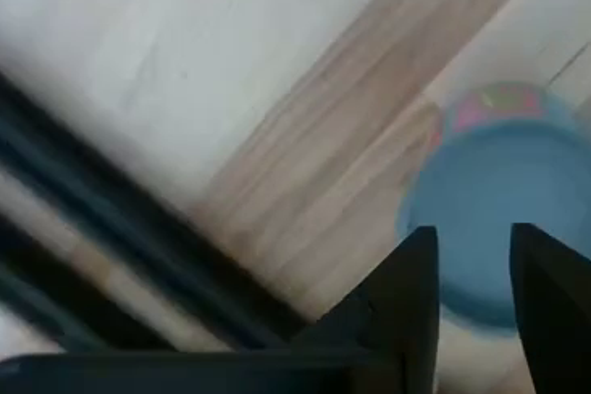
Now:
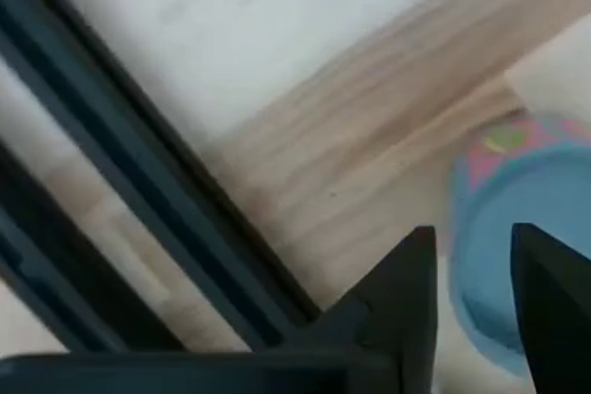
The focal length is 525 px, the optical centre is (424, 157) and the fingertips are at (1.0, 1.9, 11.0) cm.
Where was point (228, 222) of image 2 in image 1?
[220, 270]
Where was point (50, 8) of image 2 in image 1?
[15, 109]
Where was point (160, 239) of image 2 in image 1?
[165, 293]
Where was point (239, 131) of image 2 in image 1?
[213, 184]
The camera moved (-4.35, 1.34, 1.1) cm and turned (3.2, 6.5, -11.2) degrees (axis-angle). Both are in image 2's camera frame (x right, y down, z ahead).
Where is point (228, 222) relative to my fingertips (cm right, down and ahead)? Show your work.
Same point in image 1: (220, 270)
Lens distortion: small
Corrected for the turn = (220, 270) rotated by (-3.2, -6.5, 11.2) degrees = (123, 257)
Shift in x = 123 - 228 = -105 px
Pixels from centre = 123 - 424 = -301 px
Depth = (focal length * move right - pixels from centre * move ahead) / shift = (525 * (-4.35) - (-301) * 1.1) / (-105) = (-2283.75 - (-331.1)) / (-105) = -1952.65 / (-105) = 18.6 cm
Right of the camera = (x - centre x) * depth / focal length = (228 - 424) * 18.6 / 525 = -6.9 cm
Down from the camera = (y - centre y) * depth / focal length = (222 - 157) * 18.6 / 525 = 2.3 cm
Offset = (right, down, depth) - fingertips = (-6.9, 2.3, 18.6) - (1.0, 1.9, 11.0) = (-7.9, 0.4, 7.6) cm
Is that point where the fingertips would close? no
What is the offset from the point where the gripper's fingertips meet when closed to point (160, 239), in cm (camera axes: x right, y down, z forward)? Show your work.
Same point in image 1: (165, 293)
Lens distortion: small
Corrected for the turn = (165, 293) rotated by (-3.2, -6.5, 11.2) degrees = (55, 271)
Shift in x = 55 - 160 = -105 px
Pixels from centre = 55 - 424 = -369 px
Depth = (focal length * move right - pixels from centre * move ahead) / shift = (525 * (-4.35) - (-369) * 1.1) / (-105) = (-2283.75 - (-405.9)) / (-105) = -1877.85 / (-105) = 17.9 cm
Right of the camera = (x - centre x) * depth / focal length = (160 - 424) * 17.9 / 525 = -9.0 cm
Down from the camera = (y - centre y) * depth / focal length = (239 - 157) * 17.9 / 525 = 2.8 cm
Offset = (right, down, depth) - fingertips = (-9.0, 2.8, 17.9) - (1.0, 1.9, 11.0) = (-10.0, 0.9, 6.9) cm
Is that point where the fingertips would close? no
